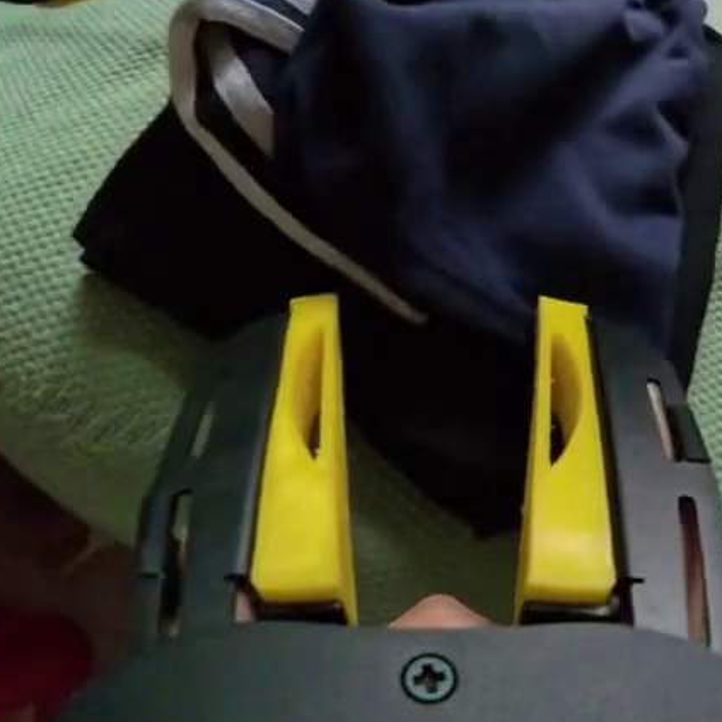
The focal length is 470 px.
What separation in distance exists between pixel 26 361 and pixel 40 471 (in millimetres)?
59

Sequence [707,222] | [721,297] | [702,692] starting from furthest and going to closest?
[721,297], [707,222], [702,692]

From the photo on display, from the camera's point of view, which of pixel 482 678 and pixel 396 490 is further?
pixel 396 490

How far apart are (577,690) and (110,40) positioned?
0.382 meters

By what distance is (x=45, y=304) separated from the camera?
0.209m

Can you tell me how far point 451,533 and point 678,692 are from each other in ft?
0.514

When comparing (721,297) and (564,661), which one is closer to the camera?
(564,661)

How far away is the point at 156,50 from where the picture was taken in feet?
0.828

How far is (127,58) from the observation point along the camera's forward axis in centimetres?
25.0

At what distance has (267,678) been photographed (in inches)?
2.01

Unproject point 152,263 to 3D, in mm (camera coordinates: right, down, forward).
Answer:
(-93, -40, 199)

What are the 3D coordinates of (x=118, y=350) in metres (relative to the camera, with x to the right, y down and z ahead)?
(-0.112, -0.003, 0.209)

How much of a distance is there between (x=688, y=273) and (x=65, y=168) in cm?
32.5

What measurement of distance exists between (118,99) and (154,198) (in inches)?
4.30

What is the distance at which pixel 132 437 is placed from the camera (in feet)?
0.679

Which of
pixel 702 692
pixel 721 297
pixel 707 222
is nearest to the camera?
pixel 702 692

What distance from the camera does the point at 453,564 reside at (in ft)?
0.633

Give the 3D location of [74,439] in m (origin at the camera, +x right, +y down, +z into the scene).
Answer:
(-0.139, 0.039, 0.210)

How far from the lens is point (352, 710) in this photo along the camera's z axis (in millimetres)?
47

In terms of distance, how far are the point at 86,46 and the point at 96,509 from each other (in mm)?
286

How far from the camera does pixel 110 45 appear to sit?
254 millimetres

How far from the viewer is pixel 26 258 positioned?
212 mm

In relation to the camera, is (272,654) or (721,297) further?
(721,297)
